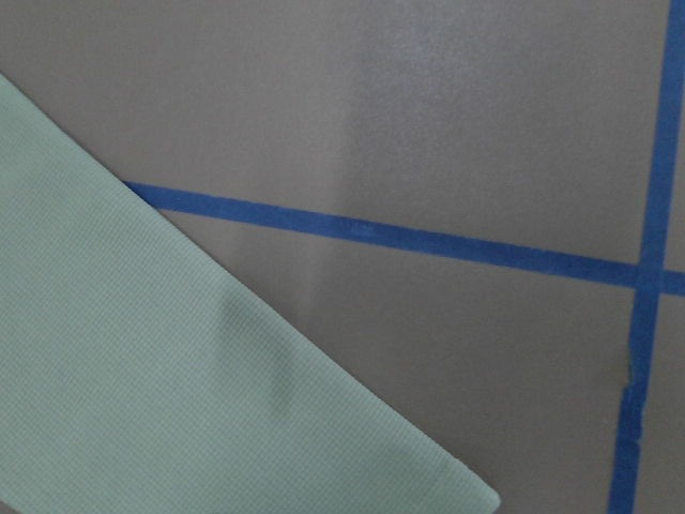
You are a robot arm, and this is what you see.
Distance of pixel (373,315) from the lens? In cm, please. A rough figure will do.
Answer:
21 cm
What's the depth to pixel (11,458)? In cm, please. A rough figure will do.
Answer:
22 cm
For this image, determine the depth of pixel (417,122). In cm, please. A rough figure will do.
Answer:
22 cm
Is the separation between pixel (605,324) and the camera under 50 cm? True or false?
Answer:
true
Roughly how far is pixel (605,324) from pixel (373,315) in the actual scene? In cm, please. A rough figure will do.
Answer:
10 cm
